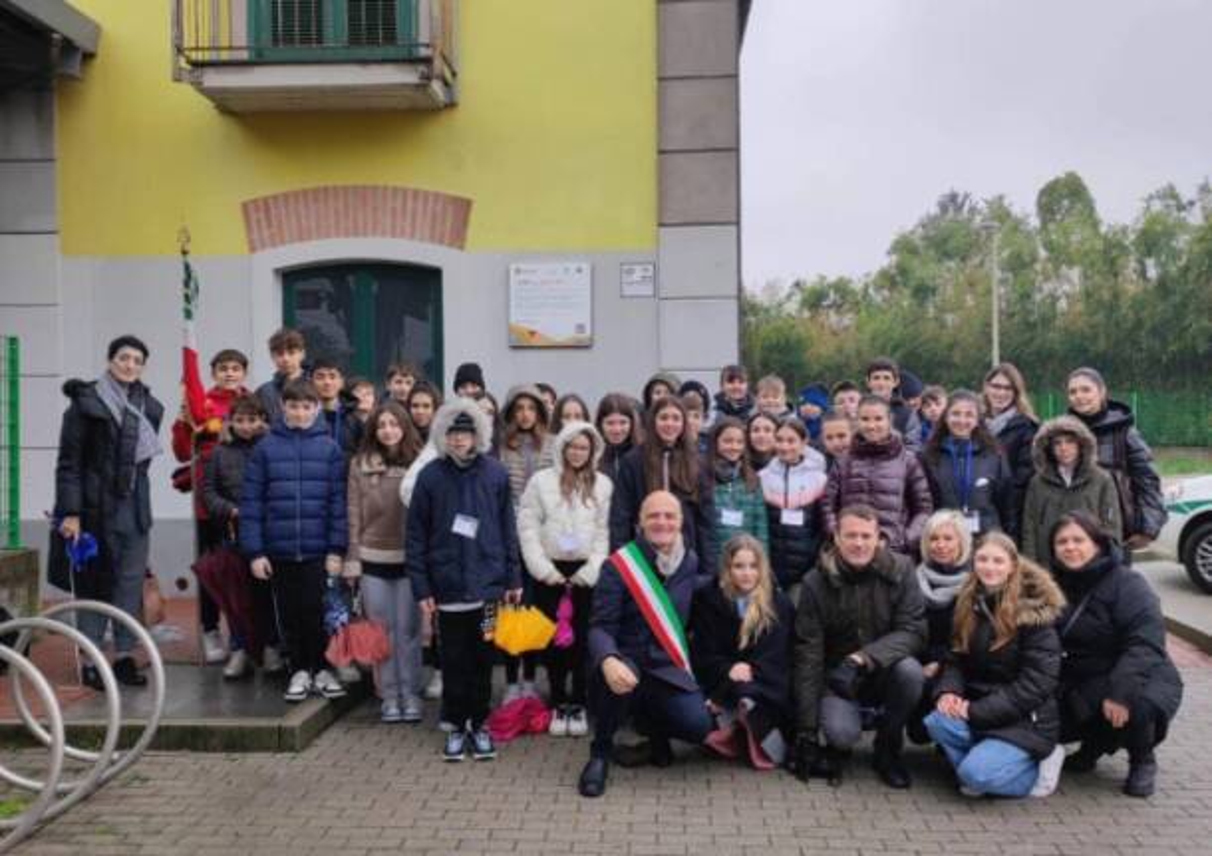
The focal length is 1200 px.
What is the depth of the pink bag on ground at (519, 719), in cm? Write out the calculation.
Endpoints: (488, 723), (550, 710)
True size ~ 34.5 cm
Size in pixels = sqrt((550 - 488)**2 + (723 - 710)**2) = 63 px
Distance = focal length * true size / size in pixels = 1200 * 34.5 / 63 = 657.1 cm
